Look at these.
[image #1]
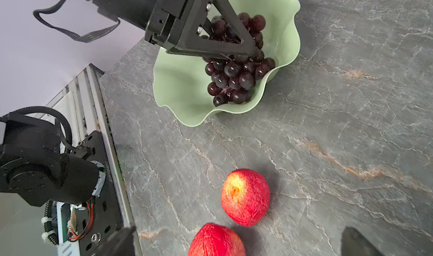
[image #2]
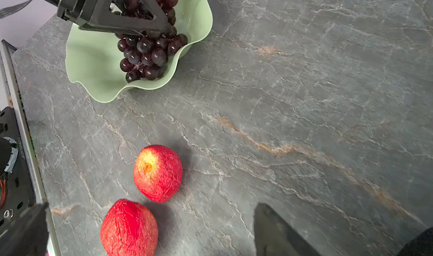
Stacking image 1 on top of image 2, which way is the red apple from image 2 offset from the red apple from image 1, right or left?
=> Left.
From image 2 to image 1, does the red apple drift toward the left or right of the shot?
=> Right.
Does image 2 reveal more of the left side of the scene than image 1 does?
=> No.
